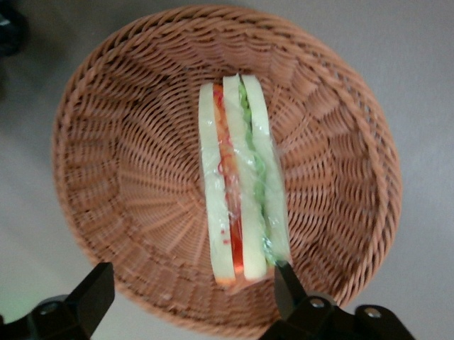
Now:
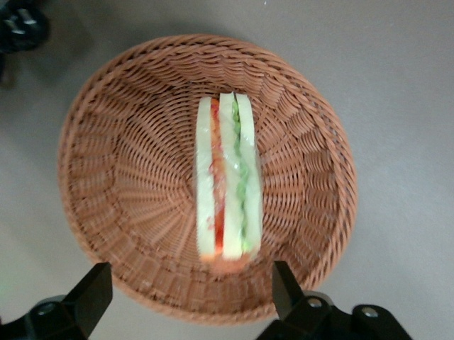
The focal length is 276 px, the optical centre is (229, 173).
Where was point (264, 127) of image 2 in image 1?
[278, 111]
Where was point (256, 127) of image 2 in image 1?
[269, 112]
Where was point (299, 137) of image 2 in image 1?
[321, 119]
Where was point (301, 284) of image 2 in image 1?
[338, 292]
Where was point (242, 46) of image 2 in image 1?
[240, 13]
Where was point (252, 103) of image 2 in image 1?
[262, 84]
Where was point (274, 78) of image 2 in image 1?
[284, 49]
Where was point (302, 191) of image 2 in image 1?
[330, 182]
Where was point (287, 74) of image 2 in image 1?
[300, 41]
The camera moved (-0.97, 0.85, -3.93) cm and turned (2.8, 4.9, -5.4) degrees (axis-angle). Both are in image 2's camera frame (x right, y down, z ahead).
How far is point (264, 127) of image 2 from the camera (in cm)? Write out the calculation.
Same point in image 1: (278, 111)
Lens distortion: small
Without the rotation = (278, 111) rotated by (-2.8, -4.9, 5.4) degrees = (258, 129)
Shift in x = 258 - 264 = -6 px, too small to triangulate
Depth ~ 27.5 cm
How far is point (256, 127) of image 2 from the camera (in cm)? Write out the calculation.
Same point in image 1: (269, 112)
Lens distortion: small
Without the rotation = (269, 112) rotated by (-2.8, -4.9, 5.4) degrees = (250, 129)
Shift in x = 250 - 256 = -6 px, too small to triangulate
Depth ~ 27.5 cm
